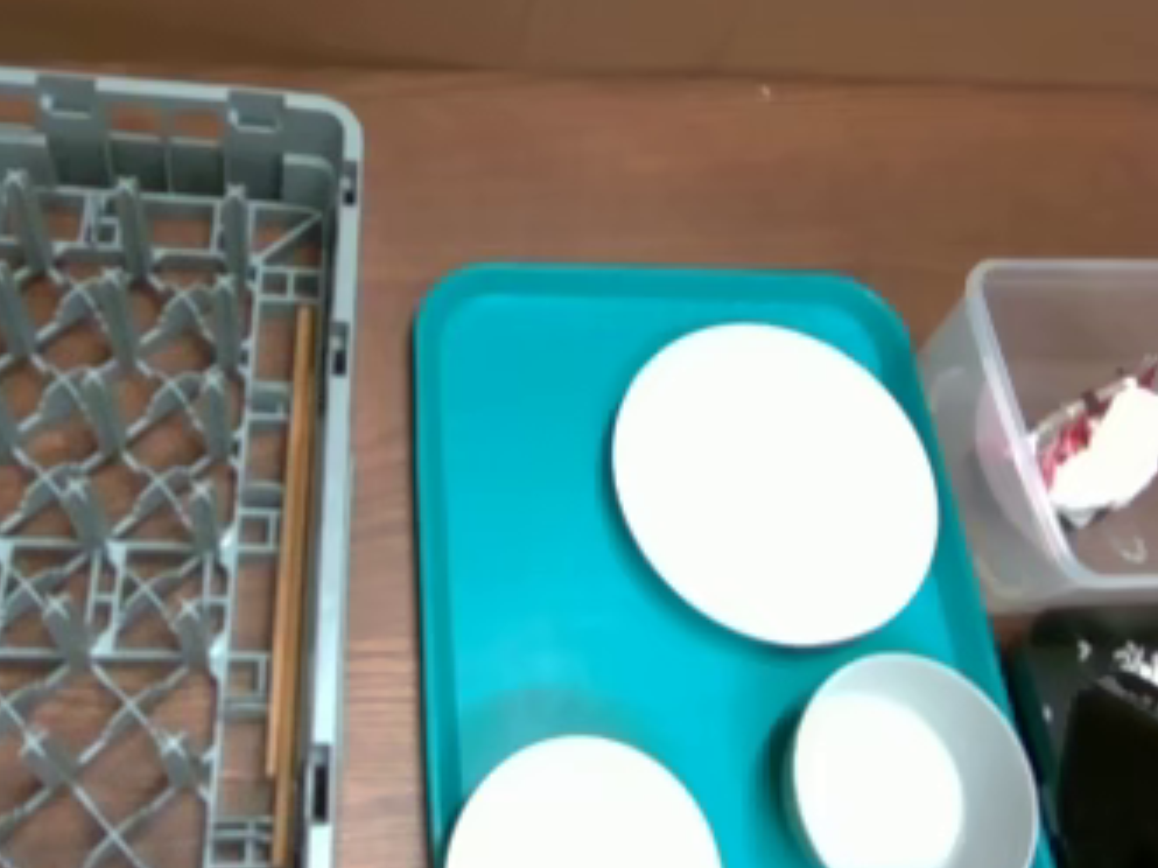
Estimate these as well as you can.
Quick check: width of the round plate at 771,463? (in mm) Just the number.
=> 186
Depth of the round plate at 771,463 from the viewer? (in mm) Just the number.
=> 640
